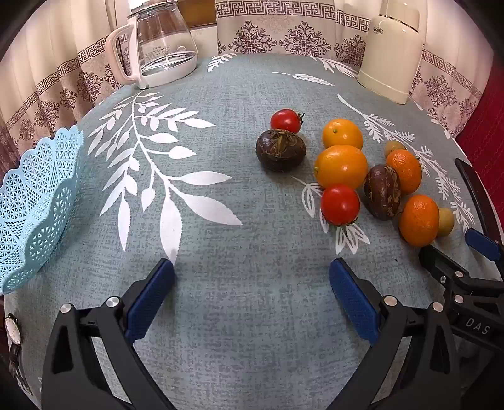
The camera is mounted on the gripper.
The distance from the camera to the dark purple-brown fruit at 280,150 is 0.14 m.
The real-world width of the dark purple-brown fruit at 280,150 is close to 0.04 m.
